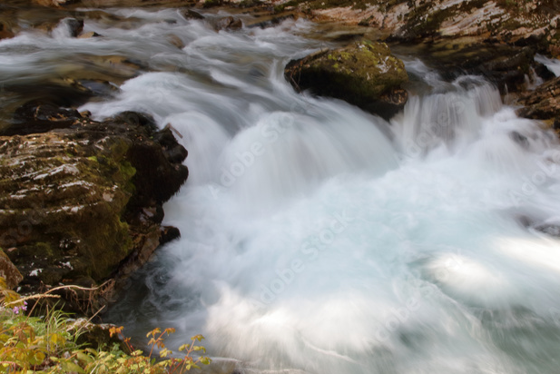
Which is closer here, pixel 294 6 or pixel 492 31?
pixel 492 31

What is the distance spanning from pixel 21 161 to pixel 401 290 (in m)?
3.77

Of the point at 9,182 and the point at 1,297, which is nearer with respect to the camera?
the point at 1,297

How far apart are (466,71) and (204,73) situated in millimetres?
5001

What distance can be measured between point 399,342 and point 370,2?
918 cm

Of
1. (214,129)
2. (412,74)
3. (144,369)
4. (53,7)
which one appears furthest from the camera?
(53,7)

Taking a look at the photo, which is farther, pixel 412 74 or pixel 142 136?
pixel 412 74

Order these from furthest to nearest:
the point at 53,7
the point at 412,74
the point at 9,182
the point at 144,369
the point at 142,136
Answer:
the point at 53,7 > the point at 412,74 > the point at 142,136 > the point at 9,182 > the point at 144,369

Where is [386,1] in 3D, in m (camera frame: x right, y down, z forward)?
(2.60, -4.56, 10.89)

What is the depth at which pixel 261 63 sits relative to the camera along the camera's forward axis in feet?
30.2

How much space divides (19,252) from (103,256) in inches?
27.2

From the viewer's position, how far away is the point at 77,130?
5.25 m

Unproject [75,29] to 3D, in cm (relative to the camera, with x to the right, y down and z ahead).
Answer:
(-404, -319, 978)

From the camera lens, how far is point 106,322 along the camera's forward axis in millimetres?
4525

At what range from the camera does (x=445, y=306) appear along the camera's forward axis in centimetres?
469

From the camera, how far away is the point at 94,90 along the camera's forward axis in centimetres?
689

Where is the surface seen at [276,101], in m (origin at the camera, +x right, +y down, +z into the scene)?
(-0.04, -1.46, 7.91)

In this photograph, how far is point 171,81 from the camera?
7.87 m

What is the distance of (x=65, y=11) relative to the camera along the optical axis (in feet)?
36.8

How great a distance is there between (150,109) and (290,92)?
2579mm

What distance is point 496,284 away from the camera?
4.90 metres

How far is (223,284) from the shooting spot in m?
5.21

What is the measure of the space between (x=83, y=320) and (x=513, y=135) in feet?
23.3
